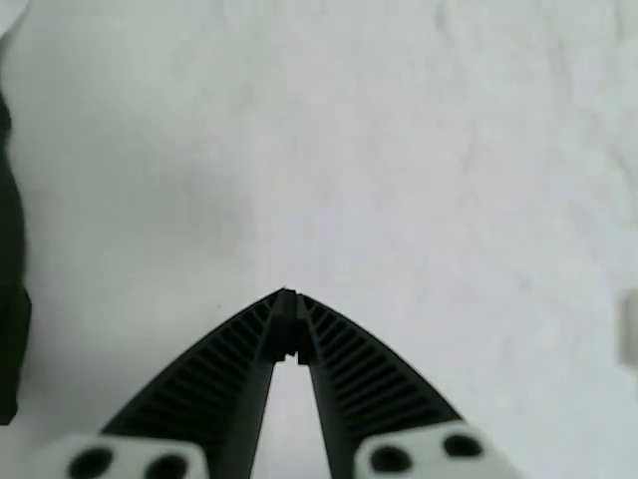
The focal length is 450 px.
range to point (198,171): 16.9 centimeters
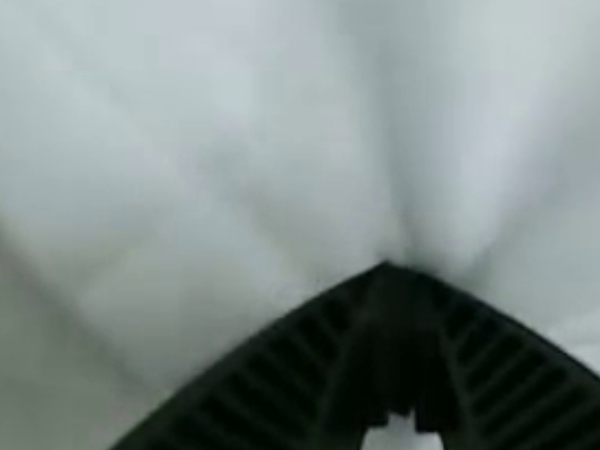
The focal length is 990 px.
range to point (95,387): 13.4 centimeters
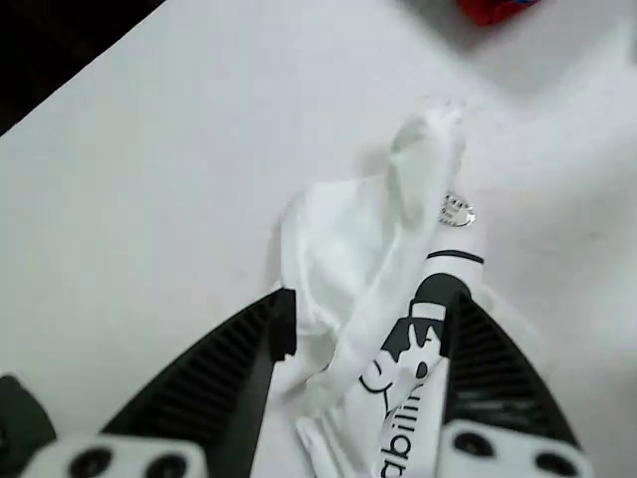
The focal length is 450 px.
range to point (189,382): 9.3 centimeters
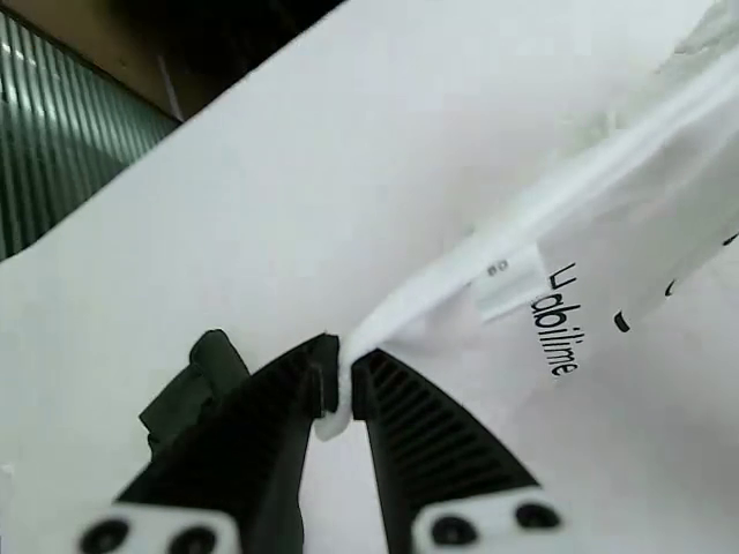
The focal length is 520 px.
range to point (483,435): 9.6 centimeters
